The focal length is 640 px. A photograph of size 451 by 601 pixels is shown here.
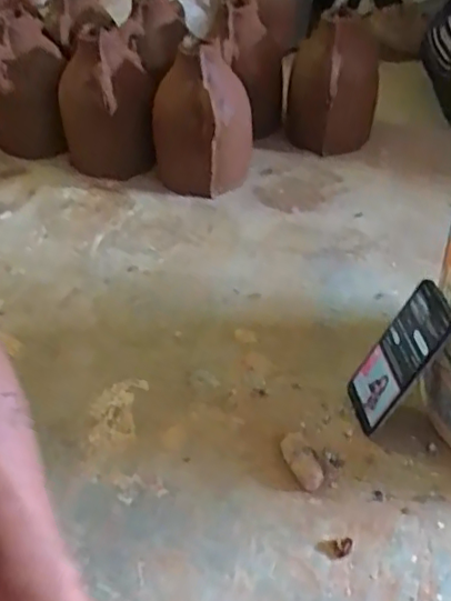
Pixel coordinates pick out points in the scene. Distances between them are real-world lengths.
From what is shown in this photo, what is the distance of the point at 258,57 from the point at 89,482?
31.93 inches

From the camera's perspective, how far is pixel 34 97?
106.4cm

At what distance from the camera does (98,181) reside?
1053mm

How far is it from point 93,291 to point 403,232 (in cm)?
45.4

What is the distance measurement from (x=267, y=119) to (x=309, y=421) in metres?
0.622

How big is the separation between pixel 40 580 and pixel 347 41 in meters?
0.955

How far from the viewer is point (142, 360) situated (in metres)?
0.740

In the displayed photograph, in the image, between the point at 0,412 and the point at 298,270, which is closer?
the point at 0,412

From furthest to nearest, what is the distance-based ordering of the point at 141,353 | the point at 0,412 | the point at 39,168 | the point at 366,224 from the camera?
the point at 39,168 → the point at 366,224 → the point at 141,353 → the point at 0,412

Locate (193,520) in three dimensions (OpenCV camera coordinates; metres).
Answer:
(-0.030, 0.206, 0.590)

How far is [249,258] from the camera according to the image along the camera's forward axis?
881 mm

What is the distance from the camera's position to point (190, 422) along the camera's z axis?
2.195 ft

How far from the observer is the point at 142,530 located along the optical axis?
0.579 meters

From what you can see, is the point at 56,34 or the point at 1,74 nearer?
the point at 1,74

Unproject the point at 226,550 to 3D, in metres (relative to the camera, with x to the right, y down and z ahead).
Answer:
(0.000, 0.225, 0.565)

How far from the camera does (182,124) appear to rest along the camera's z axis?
0.940 metres

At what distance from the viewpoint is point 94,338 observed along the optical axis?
780mm

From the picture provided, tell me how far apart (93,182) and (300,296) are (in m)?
0.417

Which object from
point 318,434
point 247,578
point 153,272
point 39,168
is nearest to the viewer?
point 247,578

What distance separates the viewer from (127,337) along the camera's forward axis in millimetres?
774

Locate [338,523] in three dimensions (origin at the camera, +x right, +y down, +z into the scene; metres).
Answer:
(0.105, 0.207, 0.580)

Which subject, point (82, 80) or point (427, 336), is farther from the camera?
point (82, 80)

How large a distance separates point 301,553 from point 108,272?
464mm
